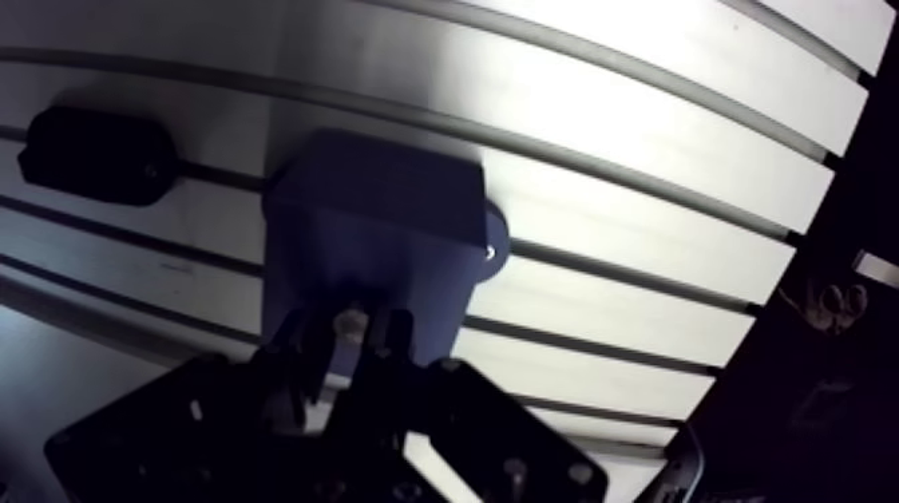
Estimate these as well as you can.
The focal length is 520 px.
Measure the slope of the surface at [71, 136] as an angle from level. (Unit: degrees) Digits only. 27
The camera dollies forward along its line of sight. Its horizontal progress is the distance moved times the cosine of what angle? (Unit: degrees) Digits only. 60
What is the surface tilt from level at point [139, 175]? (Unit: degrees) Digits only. 12
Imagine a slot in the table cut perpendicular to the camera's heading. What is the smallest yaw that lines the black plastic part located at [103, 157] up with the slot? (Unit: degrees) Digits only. 14
